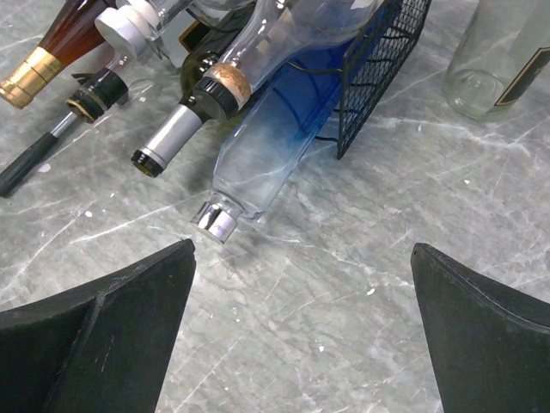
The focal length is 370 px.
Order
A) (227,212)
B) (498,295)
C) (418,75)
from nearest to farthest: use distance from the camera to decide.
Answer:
(498,295)
(227,212)
(418,75)

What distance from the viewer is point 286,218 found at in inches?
14.72

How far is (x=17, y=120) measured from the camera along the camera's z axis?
449 millimetres

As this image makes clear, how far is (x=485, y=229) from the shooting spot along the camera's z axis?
34.8 cm

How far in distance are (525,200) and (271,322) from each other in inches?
11.08

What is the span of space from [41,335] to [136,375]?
4.1 centimetres

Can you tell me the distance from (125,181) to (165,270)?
30.8cm

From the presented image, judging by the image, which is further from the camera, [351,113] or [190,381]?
[351,113]

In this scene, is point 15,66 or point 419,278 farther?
point 15,66

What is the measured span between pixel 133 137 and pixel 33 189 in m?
0.113

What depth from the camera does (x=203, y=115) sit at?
362mm

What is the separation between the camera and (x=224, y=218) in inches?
12.24

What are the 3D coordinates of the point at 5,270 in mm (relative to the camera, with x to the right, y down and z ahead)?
(-257, 61, 386)

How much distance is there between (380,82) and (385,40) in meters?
0.071

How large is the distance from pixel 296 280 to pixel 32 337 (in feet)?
0.953

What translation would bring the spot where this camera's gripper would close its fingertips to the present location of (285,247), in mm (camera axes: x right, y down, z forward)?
(1, 22, 214)

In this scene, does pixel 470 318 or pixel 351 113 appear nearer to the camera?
pixel 470 318

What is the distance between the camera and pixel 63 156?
0.426 m

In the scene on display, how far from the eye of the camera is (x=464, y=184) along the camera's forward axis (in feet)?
1.202

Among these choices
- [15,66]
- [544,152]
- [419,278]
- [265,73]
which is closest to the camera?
[419,278]

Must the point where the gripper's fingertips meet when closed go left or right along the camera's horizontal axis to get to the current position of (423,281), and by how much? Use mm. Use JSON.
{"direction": "right", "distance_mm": 42}

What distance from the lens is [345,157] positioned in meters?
0.391

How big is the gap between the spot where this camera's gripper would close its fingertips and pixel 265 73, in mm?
141

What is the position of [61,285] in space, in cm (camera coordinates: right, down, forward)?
(-20.0, 7.4, 37.4)

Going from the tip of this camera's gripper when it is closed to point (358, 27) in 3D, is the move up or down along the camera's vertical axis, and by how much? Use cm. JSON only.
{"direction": "up", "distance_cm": 15.4}

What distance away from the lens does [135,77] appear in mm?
456

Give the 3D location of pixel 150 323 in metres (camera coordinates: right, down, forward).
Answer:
(-0.037, 0.035, 0.116)
